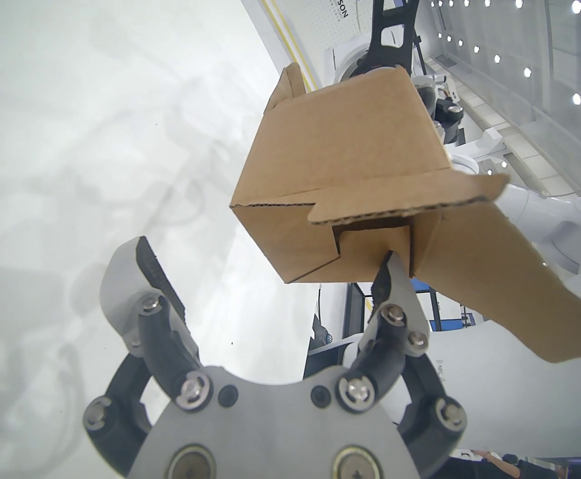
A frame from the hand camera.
Question: Does the point at (270,241) lie farther from the camera than the point at (139,410)? (Y/N)
Answer: Y.

Question: camera to the carton at (344,150) distance pls
Report lengths in centimetres. Just the number.
Answer: 8

Question: Is the point at (308,150) more than 3.5 cm from where the picture was taken? (Y/N)
Answer: Y.

Question: Check: the point at (458,223) nearer than 4.2 cm to camera? (Y/N)
Answer: N.

Question: Out of the point at (433,21) and the point at (111,279), which one is the farther away?
Answer: point at (433,21)

